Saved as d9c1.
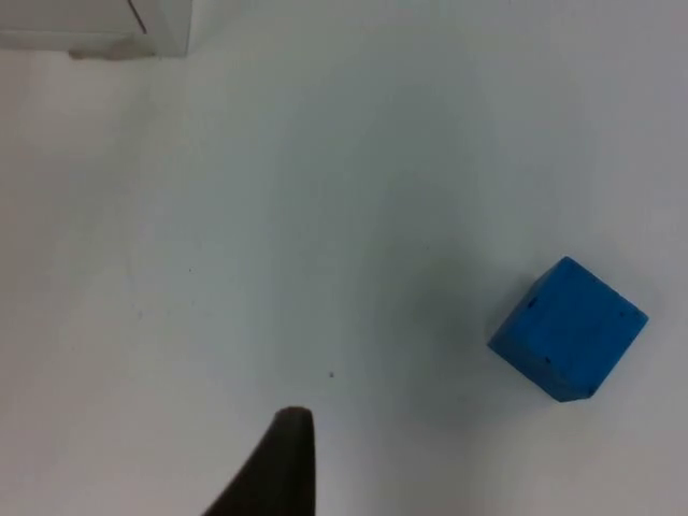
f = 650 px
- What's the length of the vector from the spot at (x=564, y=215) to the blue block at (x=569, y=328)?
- 3.7 inches.
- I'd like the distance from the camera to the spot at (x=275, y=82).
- 15.7 inches.
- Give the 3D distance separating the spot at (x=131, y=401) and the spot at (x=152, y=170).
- 5.3 inches.
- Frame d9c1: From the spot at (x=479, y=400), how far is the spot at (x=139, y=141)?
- 9.7 inches.
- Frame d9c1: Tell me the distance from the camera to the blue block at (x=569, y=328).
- 12.1 inches.
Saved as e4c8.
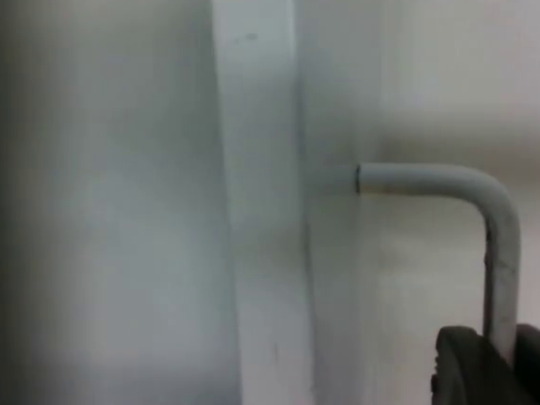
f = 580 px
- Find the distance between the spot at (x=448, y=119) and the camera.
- 5.5 inches.
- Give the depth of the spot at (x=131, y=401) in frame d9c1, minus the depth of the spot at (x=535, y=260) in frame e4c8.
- 8.4 inches.
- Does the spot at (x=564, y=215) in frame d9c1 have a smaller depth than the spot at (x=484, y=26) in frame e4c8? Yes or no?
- No.
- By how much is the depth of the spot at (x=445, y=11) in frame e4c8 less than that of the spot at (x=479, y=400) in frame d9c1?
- 8.5 inches.
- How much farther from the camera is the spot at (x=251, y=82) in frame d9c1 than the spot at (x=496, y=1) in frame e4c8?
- 10.6 inches.
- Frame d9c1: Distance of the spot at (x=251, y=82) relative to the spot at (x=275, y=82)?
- 0.6 inches.
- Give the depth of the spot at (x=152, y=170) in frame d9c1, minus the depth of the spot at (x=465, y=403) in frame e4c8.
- 11.7 inches.
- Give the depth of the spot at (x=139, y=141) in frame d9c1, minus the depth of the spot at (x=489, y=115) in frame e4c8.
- 10.0 inches.
